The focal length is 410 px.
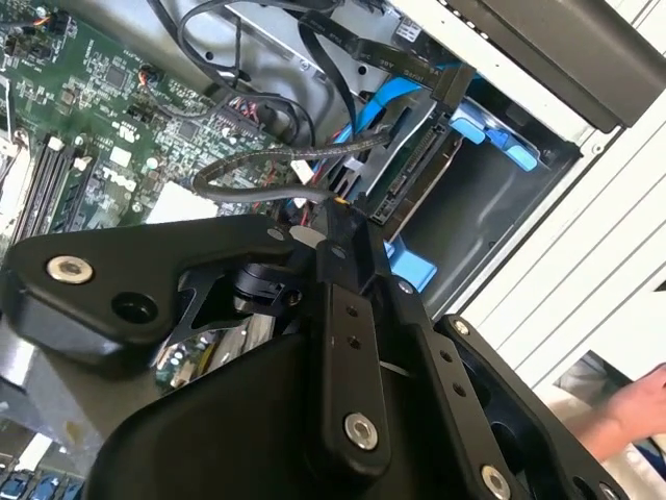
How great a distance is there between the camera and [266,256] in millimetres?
105

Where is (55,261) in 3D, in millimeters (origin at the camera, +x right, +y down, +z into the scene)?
(-46, 2, 69)

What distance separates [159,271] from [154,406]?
0.027m

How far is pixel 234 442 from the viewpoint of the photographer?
2.46 inches

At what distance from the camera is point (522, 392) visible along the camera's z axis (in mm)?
101

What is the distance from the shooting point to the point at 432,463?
0.244 ft

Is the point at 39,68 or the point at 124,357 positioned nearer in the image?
the point at 124,357

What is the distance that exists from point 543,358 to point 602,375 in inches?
13.66

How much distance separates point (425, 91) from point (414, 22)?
39 millimetres

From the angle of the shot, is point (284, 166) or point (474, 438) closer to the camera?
point (474, 438)

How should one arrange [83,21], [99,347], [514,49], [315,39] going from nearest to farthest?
[99,347] < [514,49] < [315,39] < [83,21]

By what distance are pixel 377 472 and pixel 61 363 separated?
0.052 m

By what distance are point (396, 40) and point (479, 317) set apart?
0.310 metres

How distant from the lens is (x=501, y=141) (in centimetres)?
20.2

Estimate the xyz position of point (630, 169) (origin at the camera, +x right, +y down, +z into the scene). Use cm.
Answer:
(26.3, -6.9, 35.9)

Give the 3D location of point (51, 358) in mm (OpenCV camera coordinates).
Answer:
(-44, 17, 64)

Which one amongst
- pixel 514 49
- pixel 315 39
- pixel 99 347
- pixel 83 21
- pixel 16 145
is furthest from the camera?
pixel 16 145

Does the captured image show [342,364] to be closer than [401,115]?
Yes

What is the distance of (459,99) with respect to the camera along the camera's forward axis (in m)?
0.134

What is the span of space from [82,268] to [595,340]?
20.07 inches

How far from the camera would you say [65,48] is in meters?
0.286

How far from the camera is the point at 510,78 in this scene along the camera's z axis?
0.167 m

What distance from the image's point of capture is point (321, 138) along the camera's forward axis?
33.1 centimetres
